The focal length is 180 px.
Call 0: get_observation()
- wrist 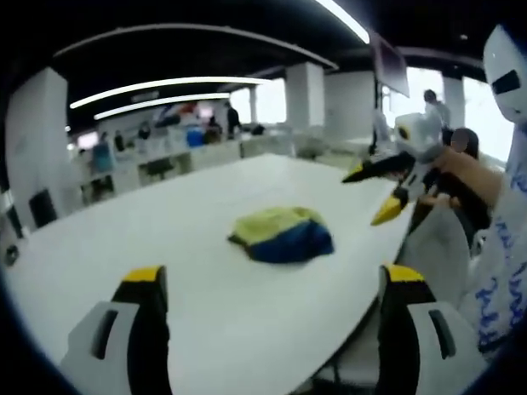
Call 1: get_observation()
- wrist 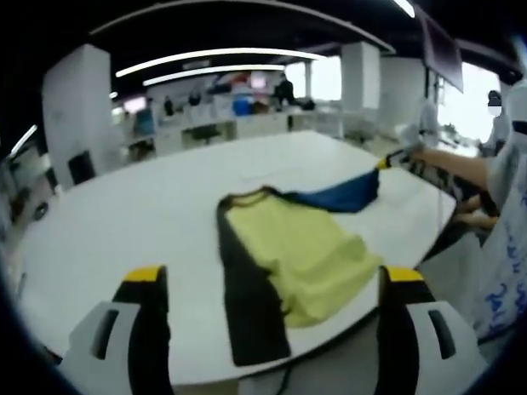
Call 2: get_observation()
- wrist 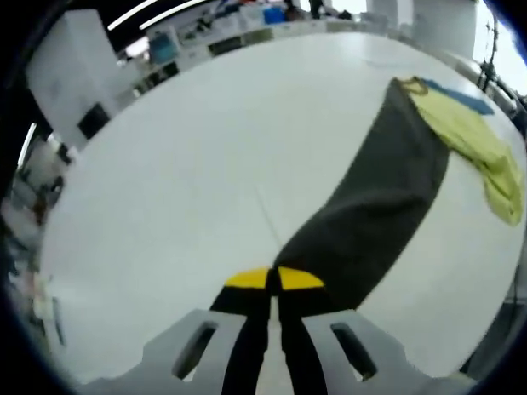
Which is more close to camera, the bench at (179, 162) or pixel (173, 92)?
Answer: the bench at (179, 162)
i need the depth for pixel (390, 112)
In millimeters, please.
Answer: 220 mm
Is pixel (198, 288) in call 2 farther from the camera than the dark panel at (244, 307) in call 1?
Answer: no
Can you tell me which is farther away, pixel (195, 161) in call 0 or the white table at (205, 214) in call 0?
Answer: pixel (195, 161) in call 0
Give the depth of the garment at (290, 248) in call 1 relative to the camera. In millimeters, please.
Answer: 383 mm
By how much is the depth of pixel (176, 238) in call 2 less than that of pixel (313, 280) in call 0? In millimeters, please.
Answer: 154 mm
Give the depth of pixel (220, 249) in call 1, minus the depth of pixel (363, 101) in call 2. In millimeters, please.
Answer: 131 mm
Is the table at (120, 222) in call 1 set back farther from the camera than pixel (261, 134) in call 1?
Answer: no
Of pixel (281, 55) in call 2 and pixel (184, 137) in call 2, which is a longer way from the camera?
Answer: pixel (281, 55) in call 2
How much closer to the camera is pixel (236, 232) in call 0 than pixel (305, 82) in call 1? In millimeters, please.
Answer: 5604 mm
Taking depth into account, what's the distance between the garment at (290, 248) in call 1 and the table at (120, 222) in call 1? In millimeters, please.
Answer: 563 mm
